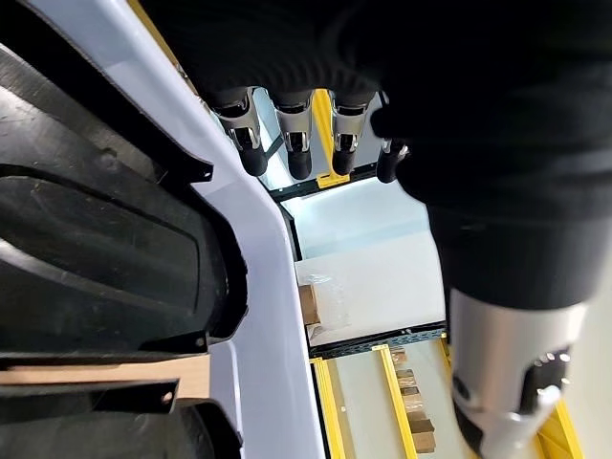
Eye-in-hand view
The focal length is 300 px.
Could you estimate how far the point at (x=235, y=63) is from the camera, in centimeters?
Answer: ~8.4 centimeters.
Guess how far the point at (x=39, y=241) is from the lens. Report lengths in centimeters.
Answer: ~16.2 centimeters.
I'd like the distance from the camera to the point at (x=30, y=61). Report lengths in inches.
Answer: ~6.4 inches.
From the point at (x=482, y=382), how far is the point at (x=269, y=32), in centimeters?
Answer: ~10.5 centimeters.
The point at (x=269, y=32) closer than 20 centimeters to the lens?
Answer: Yes.
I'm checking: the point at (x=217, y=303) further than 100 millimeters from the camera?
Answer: Yes.
